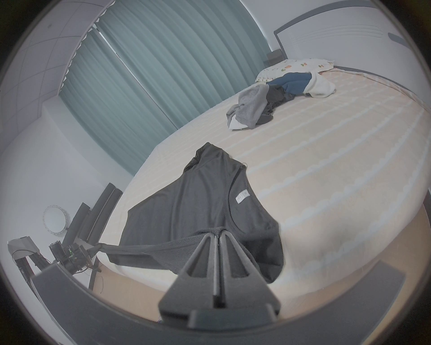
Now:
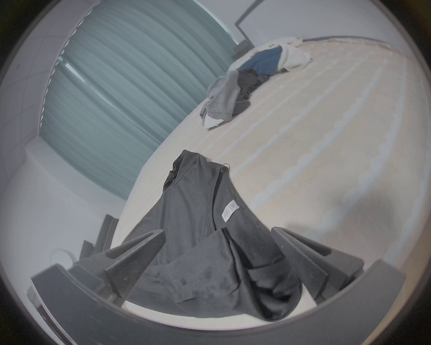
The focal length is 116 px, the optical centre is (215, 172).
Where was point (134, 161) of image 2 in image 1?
[147, 139]
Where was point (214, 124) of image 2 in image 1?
[238, 127]
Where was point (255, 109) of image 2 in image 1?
[275, 125]
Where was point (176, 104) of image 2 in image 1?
[201, 94]
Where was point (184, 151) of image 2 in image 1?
[207, 143]
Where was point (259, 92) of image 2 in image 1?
[282, 109]
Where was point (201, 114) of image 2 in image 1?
[228, 115]
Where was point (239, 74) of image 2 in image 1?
[269, 89]
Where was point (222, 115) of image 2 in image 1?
[247, 122]
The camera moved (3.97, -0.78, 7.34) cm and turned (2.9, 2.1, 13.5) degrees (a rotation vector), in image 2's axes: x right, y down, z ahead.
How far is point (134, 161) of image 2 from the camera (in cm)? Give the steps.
Match in image 1: (147, 139)
Lens distortion: too large to triangulate
Depth ≈ 172.2 cm
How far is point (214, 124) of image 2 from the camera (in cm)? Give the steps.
Match in image 1: (238, 127)
Lens distortion: small
With the camera's turn undone = (238, 127) rotated by (-2.9, -2.1, -13.5) degrees = (223, 130)
Parallax in x = 223 − 214 = 9 px, too small to triangulate
Depth ≈ 37.9 cm
